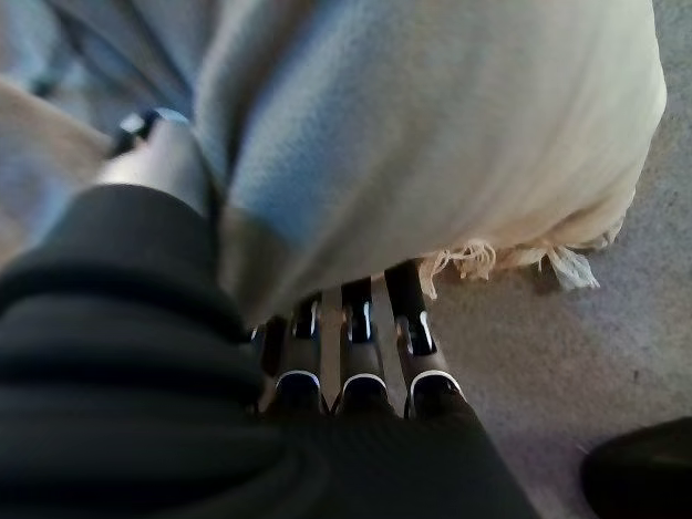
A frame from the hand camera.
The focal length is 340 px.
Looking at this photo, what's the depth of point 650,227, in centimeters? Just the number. 31.0
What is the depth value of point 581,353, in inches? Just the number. 13.0
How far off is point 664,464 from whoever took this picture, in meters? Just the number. 0.289
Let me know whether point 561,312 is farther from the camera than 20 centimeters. yes
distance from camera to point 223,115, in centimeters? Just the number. 7.0
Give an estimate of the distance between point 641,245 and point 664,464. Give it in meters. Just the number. 0.167
